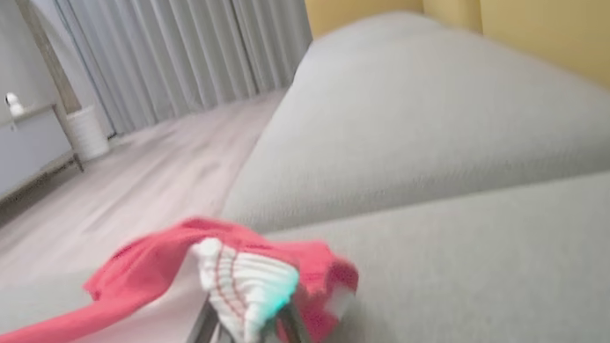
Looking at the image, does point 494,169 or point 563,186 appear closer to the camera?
point 563,186

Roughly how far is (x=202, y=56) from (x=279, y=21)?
68.7cm

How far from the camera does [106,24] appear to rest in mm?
3719

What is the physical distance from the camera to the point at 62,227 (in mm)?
1898

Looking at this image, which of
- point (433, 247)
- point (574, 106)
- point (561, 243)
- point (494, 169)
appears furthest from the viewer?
point (574, 106)

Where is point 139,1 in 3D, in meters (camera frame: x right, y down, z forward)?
(-1.332, -1.356, 3.636)

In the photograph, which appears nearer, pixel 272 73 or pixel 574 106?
pixel 574 106

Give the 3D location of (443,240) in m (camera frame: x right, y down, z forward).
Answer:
(0.097, 0.049, 0.317)

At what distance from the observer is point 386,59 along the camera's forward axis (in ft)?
3.81

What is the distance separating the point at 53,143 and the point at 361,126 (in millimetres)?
2680

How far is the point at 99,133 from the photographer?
10.773ft

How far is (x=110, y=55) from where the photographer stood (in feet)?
12.49

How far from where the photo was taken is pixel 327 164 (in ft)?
2.01

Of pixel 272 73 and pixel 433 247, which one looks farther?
pixel 272 73

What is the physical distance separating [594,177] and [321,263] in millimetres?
259

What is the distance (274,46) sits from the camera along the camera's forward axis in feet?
12.04

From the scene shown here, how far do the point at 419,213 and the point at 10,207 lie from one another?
2998 mm

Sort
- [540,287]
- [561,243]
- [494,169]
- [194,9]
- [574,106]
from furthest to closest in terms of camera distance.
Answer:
[194,9], [574,106], [494,169], [561,243], [540,287]

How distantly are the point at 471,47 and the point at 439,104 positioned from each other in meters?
0.42

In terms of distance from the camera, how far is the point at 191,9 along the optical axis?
11.904 feet

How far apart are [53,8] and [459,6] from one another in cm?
342.0

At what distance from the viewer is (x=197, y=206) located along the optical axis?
165.5 cm

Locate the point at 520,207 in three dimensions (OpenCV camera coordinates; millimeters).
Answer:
(156, 28, 340)
